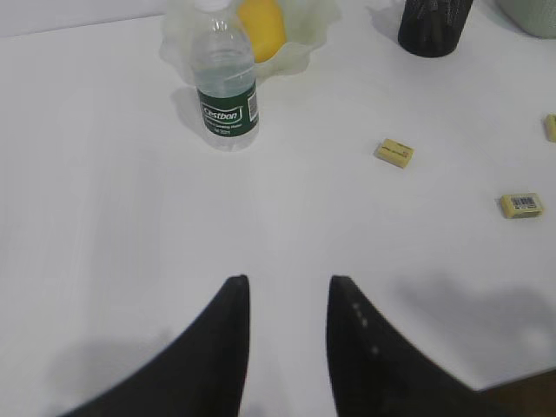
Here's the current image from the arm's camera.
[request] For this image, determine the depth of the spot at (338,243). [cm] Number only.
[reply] 39.5
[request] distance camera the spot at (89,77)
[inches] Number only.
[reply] 21.5
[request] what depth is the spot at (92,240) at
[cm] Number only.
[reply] 40.3
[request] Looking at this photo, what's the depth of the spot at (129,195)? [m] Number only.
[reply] 0.435
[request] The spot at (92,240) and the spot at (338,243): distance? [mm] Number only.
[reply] 230
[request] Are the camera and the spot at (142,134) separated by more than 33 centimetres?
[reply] Yes.
